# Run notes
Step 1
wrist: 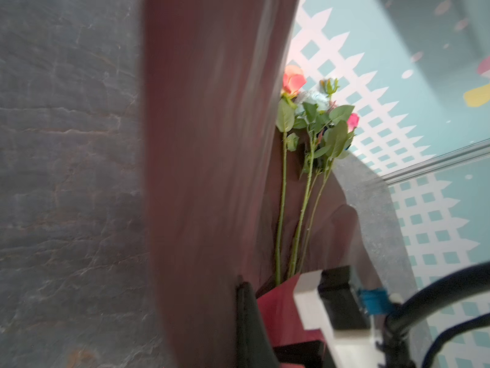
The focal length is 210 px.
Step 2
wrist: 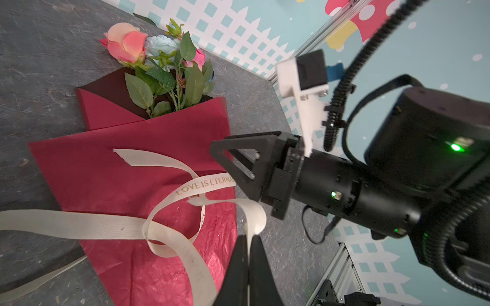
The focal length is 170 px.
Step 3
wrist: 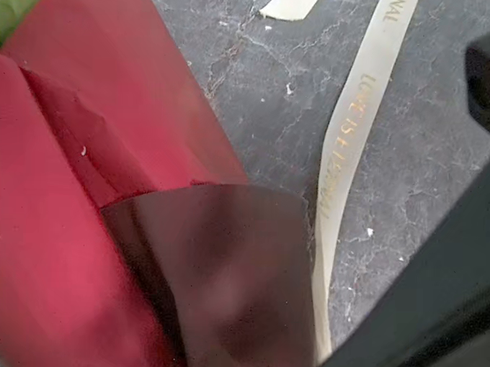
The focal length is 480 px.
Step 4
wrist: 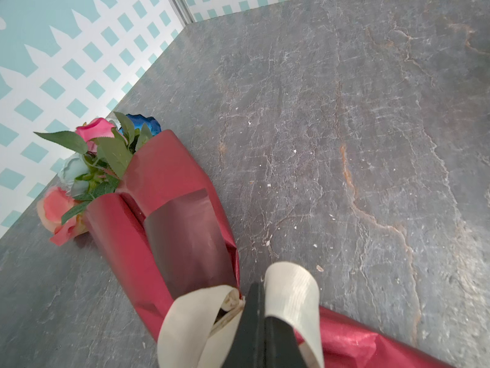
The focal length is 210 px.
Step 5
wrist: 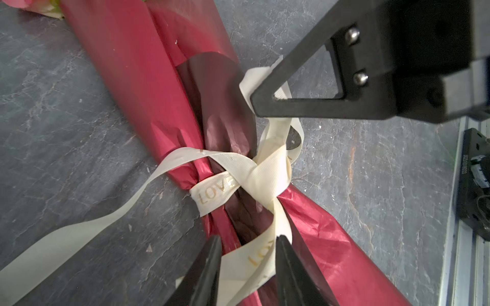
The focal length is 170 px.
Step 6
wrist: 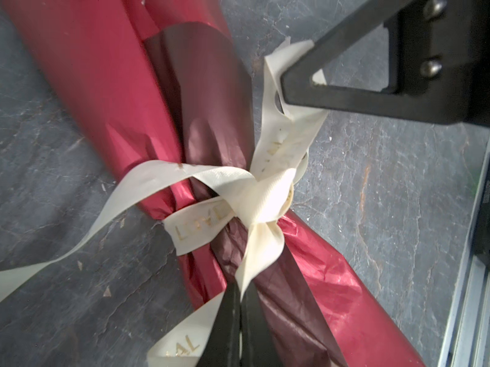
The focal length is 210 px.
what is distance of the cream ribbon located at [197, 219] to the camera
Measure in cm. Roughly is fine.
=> About 12 centimetres.
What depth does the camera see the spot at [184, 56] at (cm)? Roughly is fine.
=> It's about 11 centimetres away.
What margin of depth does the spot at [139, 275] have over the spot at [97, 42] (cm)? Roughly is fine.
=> It's 3 centimetres farther away.
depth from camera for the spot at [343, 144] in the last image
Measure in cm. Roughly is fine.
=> Estimated at 24 centimetres.
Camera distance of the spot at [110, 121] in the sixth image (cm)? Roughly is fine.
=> Roughly 11 centimetres from the viewpoint.
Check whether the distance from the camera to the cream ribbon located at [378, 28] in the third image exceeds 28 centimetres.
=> yes
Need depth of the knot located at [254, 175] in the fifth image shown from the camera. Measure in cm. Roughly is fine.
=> The depth is 12 centimetres.
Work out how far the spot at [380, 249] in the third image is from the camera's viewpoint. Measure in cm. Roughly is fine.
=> That's 27 centimetres.
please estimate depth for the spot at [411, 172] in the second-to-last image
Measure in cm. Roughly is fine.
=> I'd estimate 26 centimetres.
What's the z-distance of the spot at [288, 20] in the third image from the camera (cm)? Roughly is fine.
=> Close to 34 centimetres.
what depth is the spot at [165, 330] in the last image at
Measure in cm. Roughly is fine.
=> It's about 14 centimetres away.
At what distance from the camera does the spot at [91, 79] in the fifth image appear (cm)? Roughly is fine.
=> The spot at [91, 79] in the fifth image sits about 19 centimetres away.
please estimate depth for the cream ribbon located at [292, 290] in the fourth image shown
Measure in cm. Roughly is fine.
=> Depth: 8 centimetres.
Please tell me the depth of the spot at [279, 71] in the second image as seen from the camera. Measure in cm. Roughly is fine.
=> About 16 centimetres.
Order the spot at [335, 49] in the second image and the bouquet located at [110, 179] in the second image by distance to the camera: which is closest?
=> The bouquet located at [110, 179] in the second image, I think.
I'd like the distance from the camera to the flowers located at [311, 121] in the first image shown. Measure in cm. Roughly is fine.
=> That's 42 centimetres.
